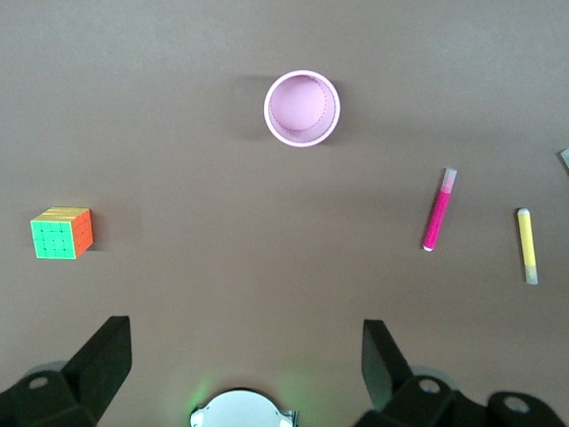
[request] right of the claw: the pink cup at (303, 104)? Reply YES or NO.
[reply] YES
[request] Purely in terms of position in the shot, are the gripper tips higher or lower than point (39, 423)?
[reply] higher
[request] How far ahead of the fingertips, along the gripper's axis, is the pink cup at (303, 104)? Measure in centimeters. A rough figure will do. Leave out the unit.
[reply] 41
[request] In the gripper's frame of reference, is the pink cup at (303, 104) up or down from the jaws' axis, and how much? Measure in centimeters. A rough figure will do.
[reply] up by 15
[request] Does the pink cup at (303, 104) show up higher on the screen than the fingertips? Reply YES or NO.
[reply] YES
